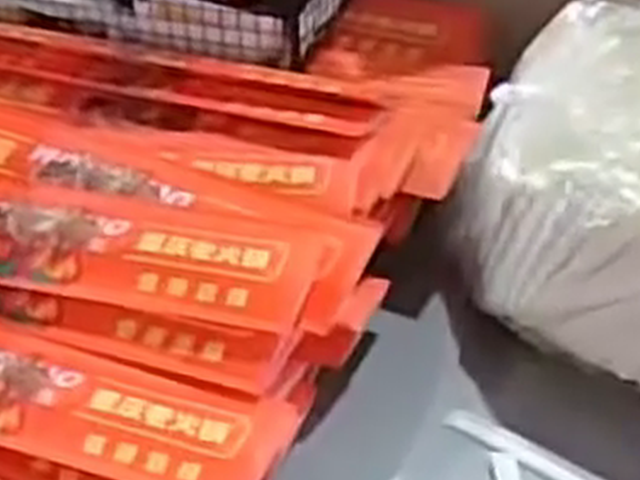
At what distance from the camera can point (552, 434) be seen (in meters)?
0.649

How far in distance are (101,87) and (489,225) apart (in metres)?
0.265

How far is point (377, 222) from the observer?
0.698m

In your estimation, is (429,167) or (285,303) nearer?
(285,303)

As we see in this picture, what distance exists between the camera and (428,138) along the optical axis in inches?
29.75

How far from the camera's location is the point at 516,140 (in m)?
0.702

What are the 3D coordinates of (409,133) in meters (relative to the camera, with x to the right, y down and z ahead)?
(0.053, -0.064, 0.750)

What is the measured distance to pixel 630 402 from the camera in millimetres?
668

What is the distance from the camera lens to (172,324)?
0.648 meters

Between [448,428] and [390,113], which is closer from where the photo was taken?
[448,428]

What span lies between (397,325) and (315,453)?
11.3 cm

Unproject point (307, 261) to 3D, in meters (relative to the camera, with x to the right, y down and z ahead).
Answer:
(-0.007, 0.011, 0.653)

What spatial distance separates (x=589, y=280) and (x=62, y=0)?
1.362 feet

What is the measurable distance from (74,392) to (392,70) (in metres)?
0.344

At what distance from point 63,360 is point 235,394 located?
0.323ft

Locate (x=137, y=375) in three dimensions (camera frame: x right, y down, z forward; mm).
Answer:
(-95, 70, 639)

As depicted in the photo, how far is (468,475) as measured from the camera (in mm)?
623

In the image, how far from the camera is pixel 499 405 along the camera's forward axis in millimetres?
664

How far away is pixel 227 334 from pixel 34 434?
0.110 metres

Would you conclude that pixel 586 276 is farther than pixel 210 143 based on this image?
No

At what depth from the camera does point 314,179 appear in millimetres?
703
